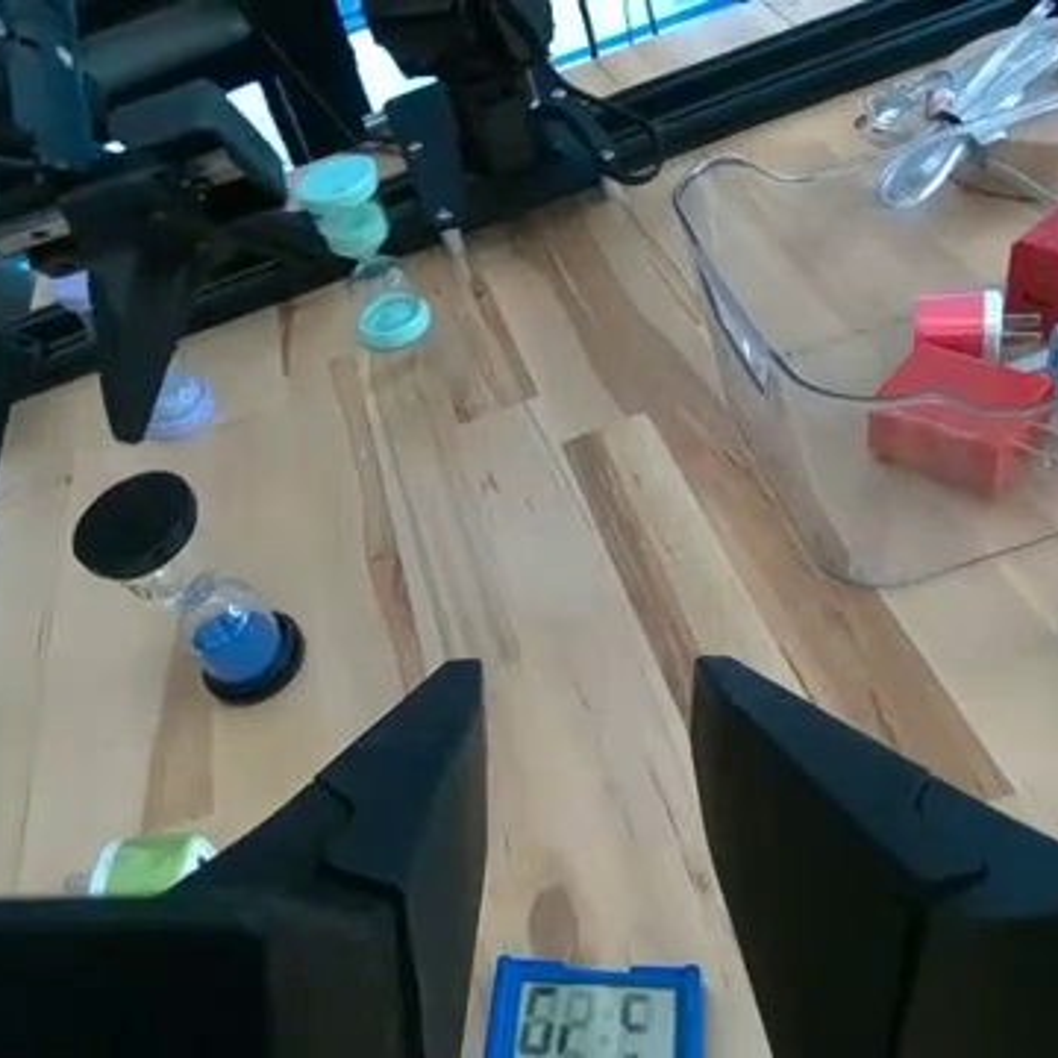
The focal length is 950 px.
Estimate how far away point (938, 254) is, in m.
0.482
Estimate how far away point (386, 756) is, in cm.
7.8
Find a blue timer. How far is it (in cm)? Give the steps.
Pixel: (571, 1012)
Edge pixels: (492, 1006), (703, 1006)
Size in pixels = 703 - 492 = 211 px
Physical size ~ 6.2 cm
Distance = focal length * physical size / size in pixels = 950 * 6.2 / 211 = 27.9 cm
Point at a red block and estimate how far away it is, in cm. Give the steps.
Pixel: (962, 445)
Edge pixels: (881, 391), (1034, 442)
Size in pixels = sqrt((1034 - 881)**2 + (442 - 391)**2) = 161 px
Physical size ~ 6.0 cm
Distance = focal length * physical size / size in pixels = 950 * 6.0 / 161 = 35.4 cm
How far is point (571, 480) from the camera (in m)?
0.442
